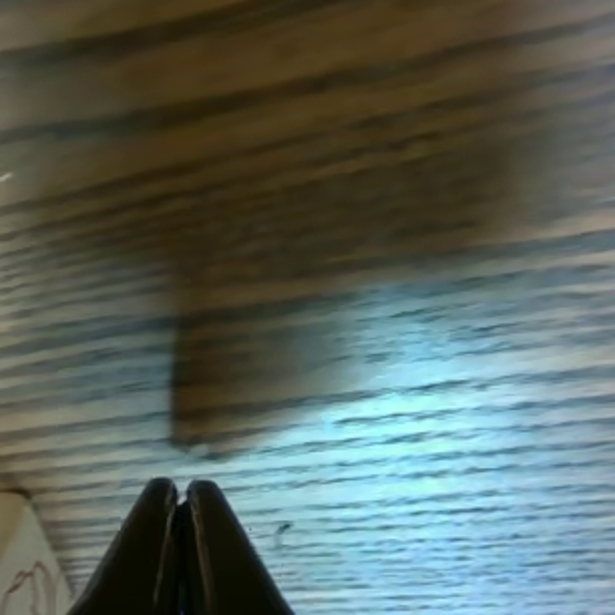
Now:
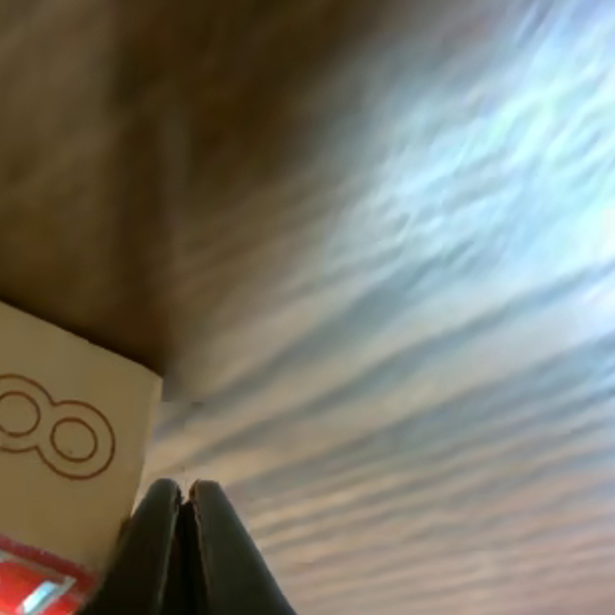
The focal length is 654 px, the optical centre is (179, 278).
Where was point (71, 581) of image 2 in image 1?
out of view
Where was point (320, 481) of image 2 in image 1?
out of view
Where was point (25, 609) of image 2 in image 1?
out of view
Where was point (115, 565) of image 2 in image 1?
on the gripper
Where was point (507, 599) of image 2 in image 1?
out of view
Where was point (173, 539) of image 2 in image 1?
on the gripper
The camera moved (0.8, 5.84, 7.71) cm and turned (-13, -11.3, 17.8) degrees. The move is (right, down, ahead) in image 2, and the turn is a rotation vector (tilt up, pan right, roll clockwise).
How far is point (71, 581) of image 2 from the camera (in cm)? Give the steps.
Match in image 1: out of view, so can't triangulate
Estimated depth ~ 8.1 cm
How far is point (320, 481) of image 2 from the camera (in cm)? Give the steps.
Match in image 1: out of view, so can't triangulate
Estimated depth ~ 11.2 cm
